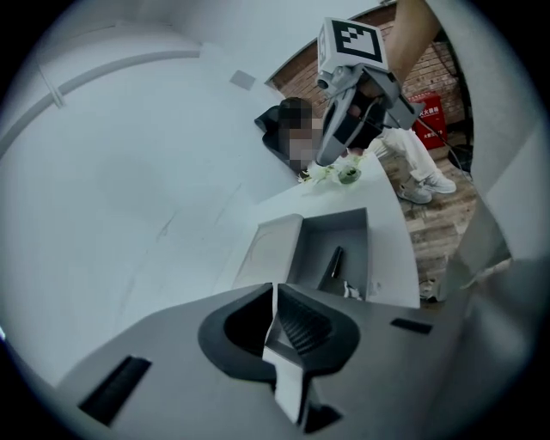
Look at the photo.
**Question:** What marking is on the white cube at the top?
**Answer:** A black and white square marker

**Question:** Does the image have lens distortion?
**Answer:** Yes, it has strong fisheye distortion with dark corners.

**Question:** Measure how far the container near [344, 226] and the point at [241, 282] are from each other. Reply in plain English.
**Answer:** The direct distance between the container near [344, 226] and the point at [241, 282] works out to 24.7 centimetres.

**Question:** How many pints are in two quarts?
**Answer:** Four pints

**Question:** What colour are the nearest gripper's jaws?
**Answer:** The nearest gripper's jaws are black.

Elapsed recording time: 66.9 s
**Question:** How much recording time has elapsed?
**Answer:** The elapsed recording time is 66.9 s.

